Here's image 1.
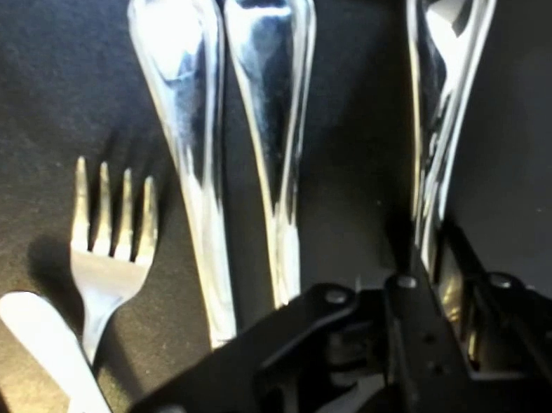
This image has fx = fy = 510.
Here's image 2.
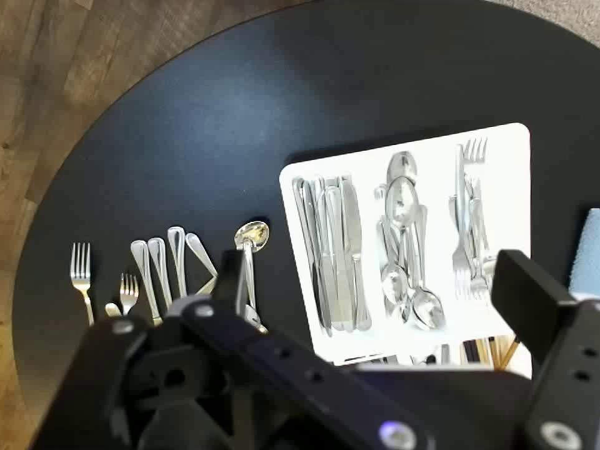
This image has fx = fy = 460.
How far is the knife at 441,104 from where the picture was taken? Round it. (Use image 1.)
Close to 14 centimetres.
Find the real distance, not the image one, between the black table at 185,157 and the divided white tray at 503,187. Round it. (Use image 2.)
Around 40 centimetres, point to point.
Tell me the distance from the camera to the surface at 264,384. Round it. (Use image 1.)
I'd say 10 centimetres.
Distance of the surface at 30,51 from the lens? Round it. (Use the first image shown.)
I'd estimate 14 centimetres.
